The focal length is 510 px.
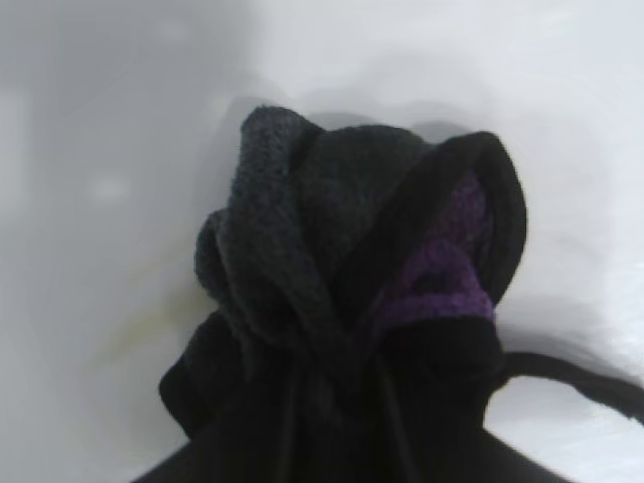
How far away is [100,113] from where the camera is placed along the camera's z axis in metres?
0.13

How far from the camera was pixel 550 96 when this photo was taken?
118mm

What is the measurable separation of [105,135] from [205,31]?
0.115 feet

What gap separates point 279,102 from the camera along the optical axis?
0.403 feet

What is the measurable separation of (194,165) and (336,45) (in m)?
0.04

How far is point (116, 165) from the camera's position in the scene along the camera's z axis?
0.415 ft

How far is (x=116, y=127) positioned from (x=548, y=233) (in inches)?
4.15

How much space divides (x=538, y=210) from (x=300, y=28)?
2.75 inches

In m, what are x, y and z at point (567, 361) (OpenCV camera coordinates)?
(0.055, 0.030, 0.119)

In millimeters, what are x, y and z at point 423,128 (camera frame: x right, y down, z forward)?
(23, -24, 120)

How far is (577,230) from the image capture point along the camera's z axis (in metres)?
0.12

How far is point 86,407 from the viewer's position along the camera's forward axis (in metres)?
0.13

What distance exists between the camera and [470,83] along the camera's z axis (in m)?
0.12

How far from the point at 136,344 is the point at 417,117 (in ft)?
0.29

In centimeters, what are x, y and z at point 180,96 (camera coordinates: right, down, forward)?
(-3.5, -3.2, 12.5)

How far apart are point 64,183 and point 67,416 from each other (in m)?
0.06

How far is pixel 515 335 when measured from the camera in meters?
0.12

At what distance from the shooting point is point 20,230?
0.13 metres
